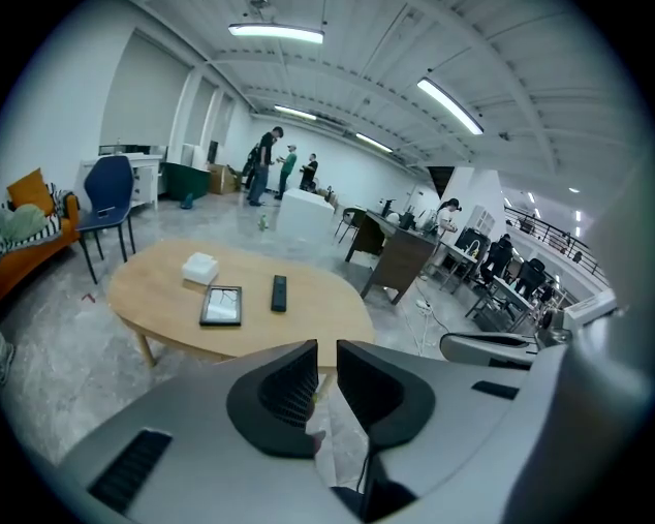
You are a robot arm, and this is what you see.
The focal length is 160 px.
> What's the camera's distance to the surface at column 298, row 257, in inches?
approximately 69.7 inches
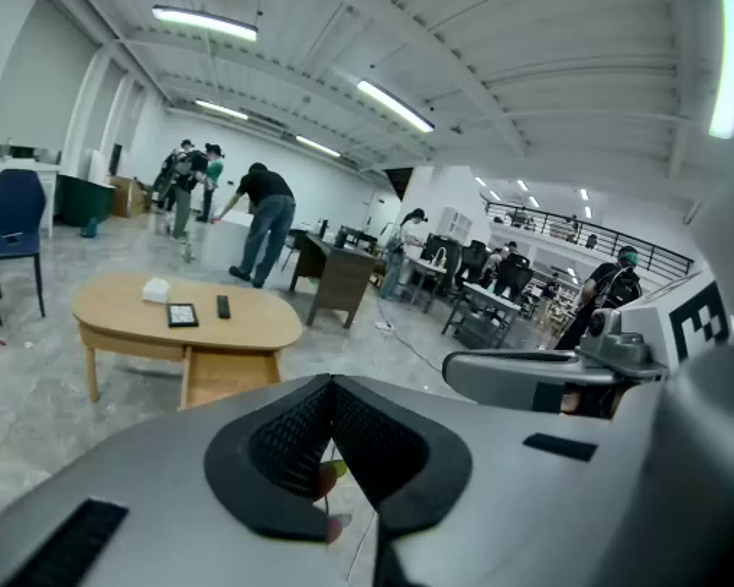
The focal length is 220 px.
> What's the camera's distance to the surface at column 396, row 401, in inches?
approximately 3.4 inches
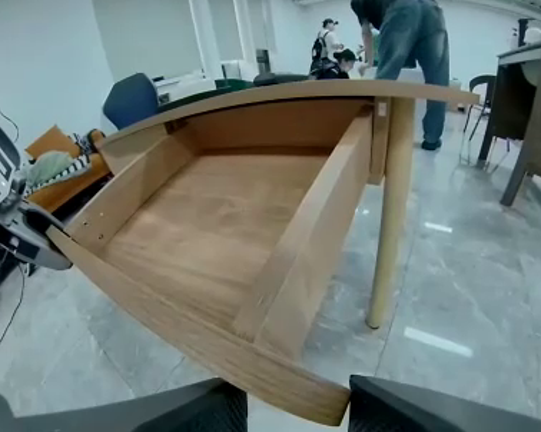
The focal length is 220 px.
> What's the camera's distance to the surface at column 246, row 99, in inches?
approximately 9.8 inches
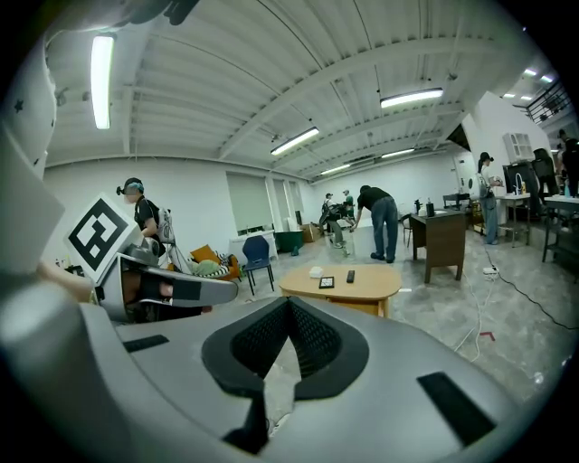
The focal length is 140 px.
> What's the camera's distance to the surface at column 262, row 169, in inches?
approximately 163.0 inches
